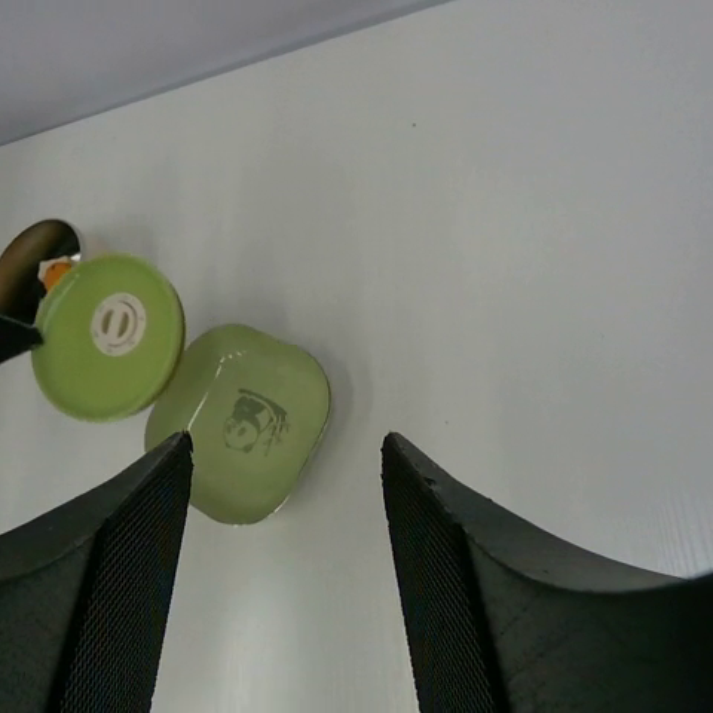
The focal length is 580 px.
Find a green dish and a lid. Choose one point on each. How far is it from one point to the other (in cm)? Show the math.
Green dish: pixel (248, 394), depth ≈ 48.8 cm
Lid: pixel (110, 320), depth ≈ 38.9 cm
Gap across the image ≈ 10.1 cm
Depth gap = 48.8 - 38.9 = 9.9 cm
Straight-line distance = √(gap across the image² + depth gap²) = √(10.1² + 9.9²) = 14.1 cm
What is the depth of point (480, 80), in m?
0.500
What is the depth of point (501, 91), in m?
0.488
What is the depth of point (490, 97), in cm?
49.1
